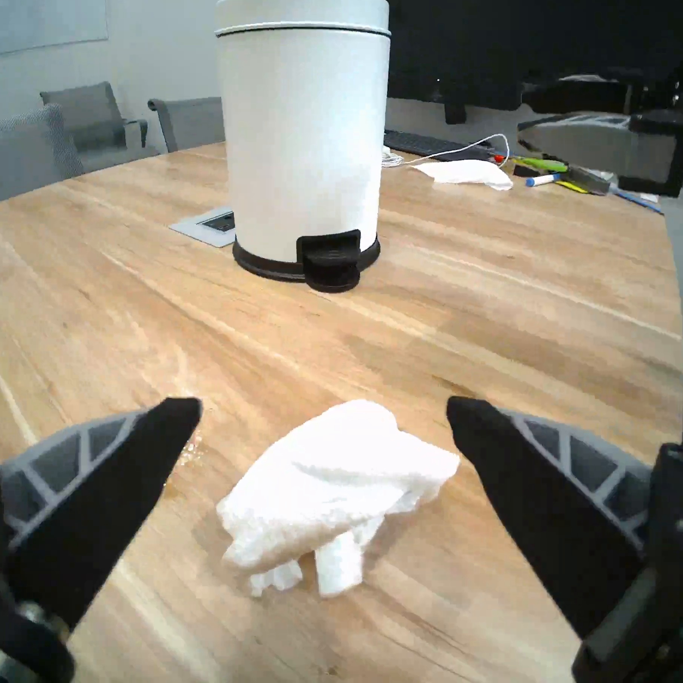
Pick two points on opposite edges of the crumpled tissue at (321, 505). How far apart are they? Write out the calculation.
Real size ≈ 10.7 cm
Opposite edges: (249, 588), (396, 421)
Size in pixels = √((396 − 249)² + (588 − 421)²) = 222 px
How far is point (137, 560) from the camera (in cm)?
16.4
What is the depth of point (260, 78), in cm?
29.6
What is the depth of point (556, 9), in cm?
71.2
